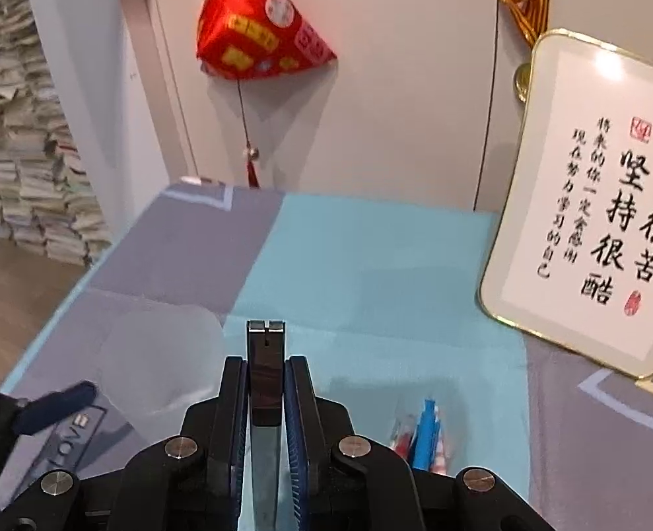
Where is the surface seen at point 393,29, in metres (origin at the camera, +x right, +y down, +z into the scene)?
(0.103, -0.321, 0.489)

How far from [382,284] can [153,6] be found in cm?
57.1

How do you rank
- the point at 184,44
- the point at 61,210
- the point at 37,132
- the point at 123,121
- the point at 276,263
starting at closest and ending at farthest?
1. the point at 276,263
2. the point at 184,44
3. the point at 123,121
4. the point at 37,132
5. the point at 61,210

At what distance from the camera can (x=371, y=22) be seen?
488mm

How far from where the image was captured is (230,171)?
2.401 feet

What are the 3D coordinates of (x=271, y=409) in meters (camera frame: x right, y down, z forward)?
(-0.015, 0.043, 0.116)

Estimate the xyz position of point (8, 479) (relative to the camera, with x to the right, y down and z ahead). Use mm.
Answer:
(-235, 168, 208)

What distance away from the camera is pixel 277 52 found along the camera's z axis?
1.534 feet

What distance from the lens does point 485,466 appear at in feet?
0.779

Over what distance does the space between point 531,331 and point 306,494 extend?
0.300 meters

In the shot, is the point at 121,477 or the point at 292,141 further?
the point at 292,141

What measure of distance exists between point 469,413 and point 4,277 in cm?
151.9

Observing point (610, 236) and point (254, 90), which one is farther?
point (254, 90)

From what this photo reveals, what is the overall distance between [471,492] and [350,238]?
1.149 feet

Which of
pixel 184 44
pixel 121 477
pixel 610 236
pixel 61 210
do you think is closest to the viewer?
pixel 121 477

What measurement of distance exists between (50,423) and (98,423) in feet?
0.277

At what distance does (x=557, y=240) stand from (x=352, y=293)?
0.182 metres

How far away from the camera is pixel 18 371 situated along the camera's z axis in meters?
0.284

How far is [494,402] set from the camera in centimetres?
27.3

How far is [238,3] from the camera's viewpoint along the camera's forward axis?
1.355ft

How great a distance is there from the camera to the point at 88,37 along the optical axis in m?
0.517

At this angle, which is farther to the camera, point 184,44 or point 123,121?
point 123,121

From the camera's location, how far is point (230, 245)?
0.409 metres
